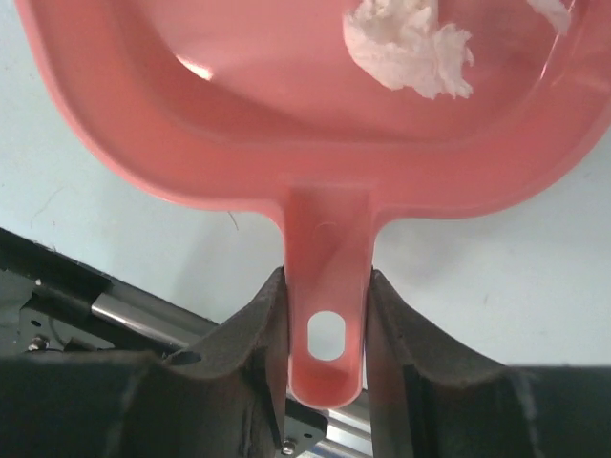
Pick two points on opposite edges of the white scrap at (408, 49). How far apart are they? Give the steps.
True span ≈ 3.5 cm
Edge pixels: (348, 49), (469, 49)
Apparent span = 469 − 348 = 121 px
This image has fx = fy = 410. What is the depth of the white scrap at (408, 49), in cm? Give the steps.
Depth = focal length × true span ÷ apparent span = 410 × 3.5 ÷ 121 = 11.9 cm
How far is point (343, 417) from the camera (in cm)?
27.1
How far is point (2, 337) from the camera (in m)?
0.27
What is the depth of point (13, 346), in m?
0.27
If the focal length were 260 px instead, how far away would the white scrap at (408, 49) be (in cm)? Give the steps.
Depth = focal length × true span ÷ apparent span = 260 × 3.5 ÷ 121 = 7.5 cm
